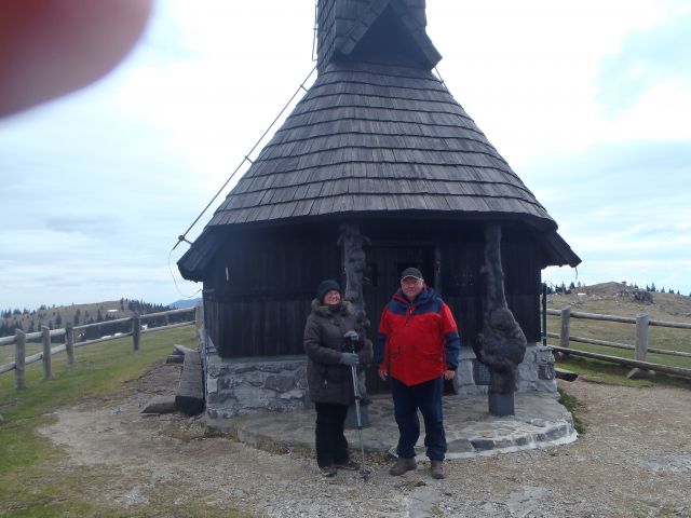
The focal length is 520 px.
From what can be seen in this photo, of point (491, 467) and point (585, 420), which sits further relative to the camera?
point (585, 420)

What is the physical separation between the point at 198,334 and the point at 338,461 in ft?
36.2

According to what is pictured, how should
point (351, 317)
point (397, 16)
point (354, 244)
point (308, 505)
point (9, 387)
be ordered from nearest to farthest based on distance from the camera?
point (308, 505), point (351, 317), point (354, 244), point (397, 16), point (9, 387)

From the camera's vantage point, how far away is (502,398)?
5.99m

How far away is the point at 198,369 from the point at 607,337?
1064cm

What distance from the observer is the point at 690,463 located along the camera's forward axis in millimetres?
5016

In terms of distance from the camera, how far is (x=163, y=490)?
4496mm

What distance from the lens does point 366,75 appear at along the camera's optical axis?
772 centimetres

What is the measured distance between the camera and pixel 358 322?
18.4 ft

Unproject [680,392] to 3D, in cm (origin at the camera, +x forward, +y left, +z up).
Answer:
(815, -527, -210)

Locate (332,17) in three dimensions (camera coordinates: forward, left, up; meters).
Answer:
(8.41, 0.22, 3.91)

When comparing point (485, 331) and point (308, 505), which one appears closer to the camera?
point (308, 505)

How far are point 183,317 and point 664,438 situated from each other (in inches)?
657

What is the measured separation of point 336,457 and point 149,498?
164cm

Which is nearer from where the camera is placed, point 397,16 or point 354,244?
point 354,244

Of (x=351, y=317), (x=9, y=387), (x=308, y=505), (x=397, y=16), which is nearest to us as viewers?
(x=308, y=505)

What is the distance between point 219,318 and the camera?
6652 millimetres

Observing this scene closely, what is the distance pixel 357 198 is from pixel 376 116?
6.06ft

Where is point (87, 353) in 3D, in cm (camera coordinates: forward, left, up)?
(1519, 755, -277)

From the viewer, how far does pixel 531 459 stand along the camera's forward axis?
500 centimetres

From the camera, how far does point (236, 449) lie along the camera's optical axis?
5.54 meters

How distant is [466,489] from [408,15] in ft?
22.1

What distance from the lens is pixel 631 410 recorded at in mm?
7031
